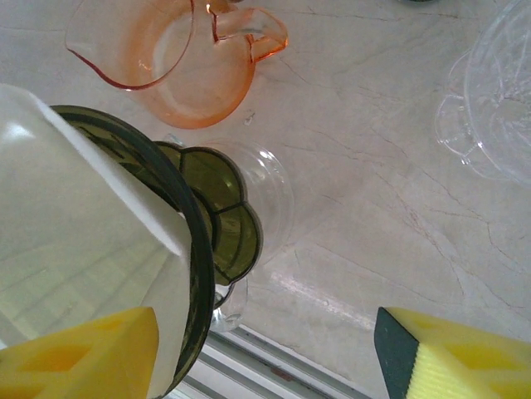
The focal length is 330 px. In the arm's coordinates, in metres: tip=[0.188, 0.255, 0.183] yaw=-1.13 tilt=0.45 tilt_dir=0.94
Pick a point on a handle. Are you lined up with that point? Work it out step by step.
Handle: at (255, 22)
Where the gripper would land: (314, 229)
Offset right in the image: about -0.027 m
Offset up in the image: about 0.129 m
Image right, in the arm's axes = (cos(yaw), sin(yaw)) = (cos(-1.13), sin(-1.13)) = (0.427, -0.904)
Image up, in the arm's axes = (-sin(yaw), cos(yaw)) = (0.904, 0.427)
Move = offset right * image right + offset up * image up = -0.027 * (0.427, -0.904) + 0.129 * (0.904, 0.427) = (0.105, 0.079) m
New position = tip + move = (0.188, 0.255) + (0.105, 0.079) = (0.293, 0.334) m
Distance to move = sqrt(0.105^2 + 0.079^2) = 0.131 m
Lined up (within 0.02 m)? 0.131 >= 0.02, so no
